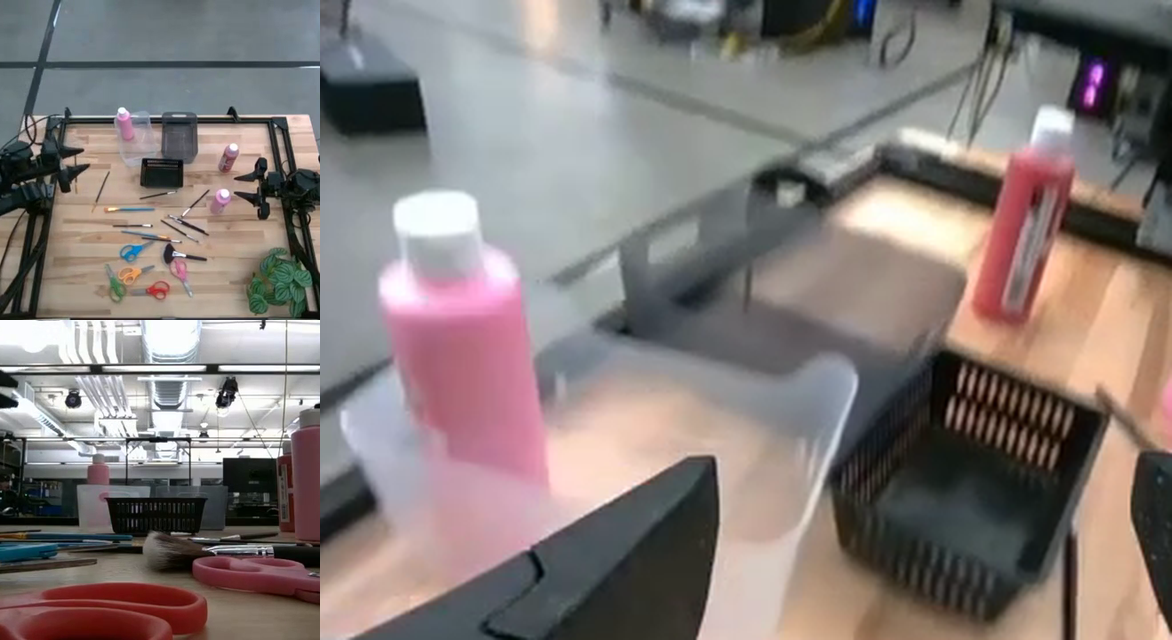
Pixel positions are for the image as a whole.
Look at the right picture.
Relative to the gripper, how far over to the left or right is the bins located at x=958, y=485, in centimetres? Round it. 5 cm to the right
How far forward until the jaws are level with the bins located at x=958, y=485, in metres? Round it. 0.29 m
